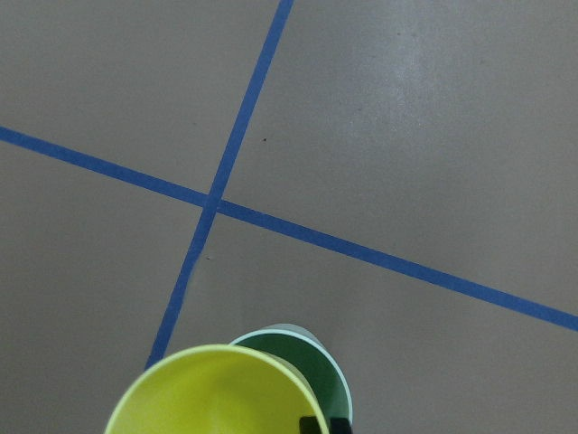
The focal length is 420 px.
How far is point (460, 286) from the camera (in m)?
0.30
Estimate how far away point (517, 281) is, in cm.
30.0
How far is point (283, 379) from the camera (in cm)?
19.5
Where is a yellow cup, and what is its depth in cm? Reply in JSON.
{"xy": [211, 389], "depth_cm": 20.3}
